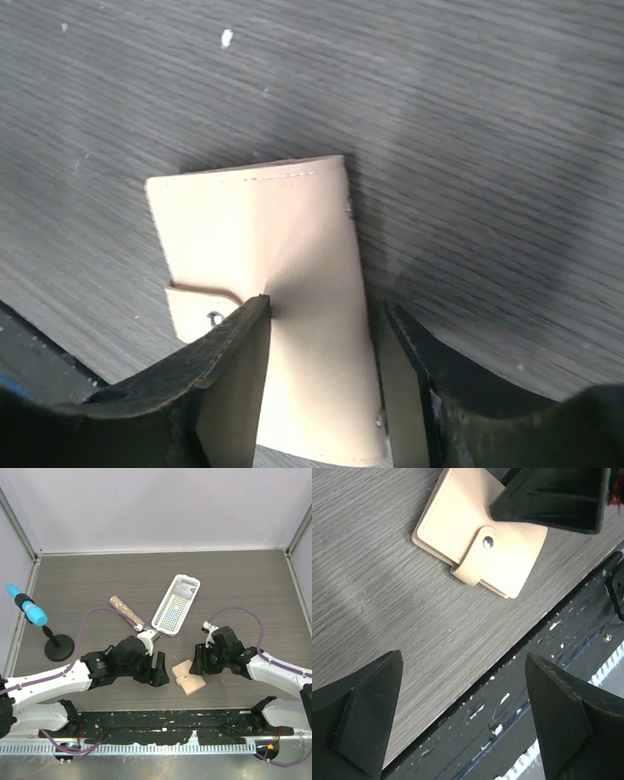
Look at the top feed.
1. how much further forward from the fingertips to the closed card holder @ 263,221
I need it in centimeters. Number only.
1.6
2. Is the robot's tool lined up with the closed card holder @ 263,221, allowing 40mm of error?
yes
